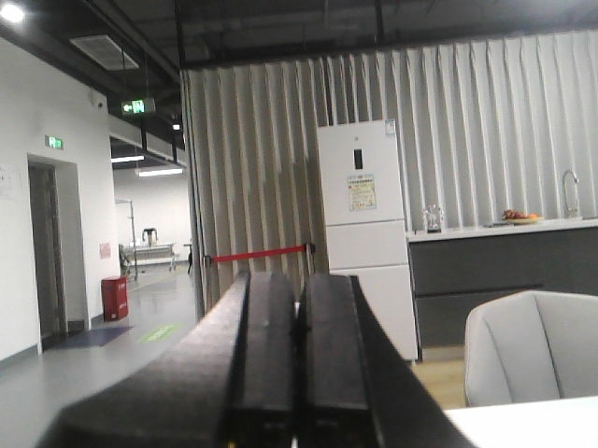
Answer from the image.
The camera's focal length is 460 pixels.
[request] From the camera's viewpoint, is the glossy white table at 533,423 closer in than the tall white refrigerator at 363,229? Format: JSON
[reply] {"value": true}
[request] which one is more distant the spot at 478,418 or the spot at 383,151
Format: JSON
[reply] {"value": "spot at 383,151"}
[request] Give the depth of the spot at 565,433 relative to the camera. (in centimeters) Format: JSON
[reply] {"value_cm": 78.9}
[request] How far into the scene is the spot at 397,212, counting from the camera, in centimeters? Format: JSON
[reply] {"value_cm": 320.4}
[request] Give me the depth of the spot at 237,410. (in centimeters) Format: JSON
[reply] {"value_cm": 7.0}
[request] From where this photo was taken, how far away is the spot at 169,402, in centimeters? Format: JSON
[reply] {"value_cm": 6.5}
[request] What depth would a depth sensor at the camera report for the spot at 554,311, in centimeters? Format: JSON
[reply] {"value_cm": 112.8}
